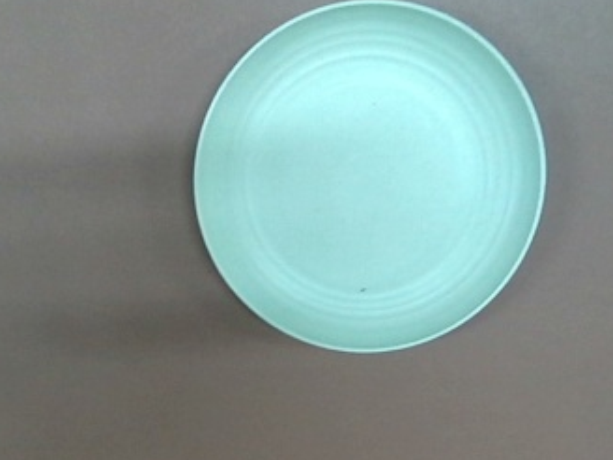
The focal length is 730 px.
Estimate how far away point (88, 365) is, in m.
0.54
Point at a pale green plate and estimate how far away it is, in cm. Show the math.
Pixel: (369, 178)
Edges: (193, 176), (546, 176)
Size in the image = 546 - 193 = 353 px
Real size ≈ 22.7 cm
Depth = focal length · real size / size in the image = 730 · 22.7 / 353 = 46.9 cm
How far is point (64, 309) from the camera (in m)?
0.53
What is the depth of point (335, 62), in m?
0.46
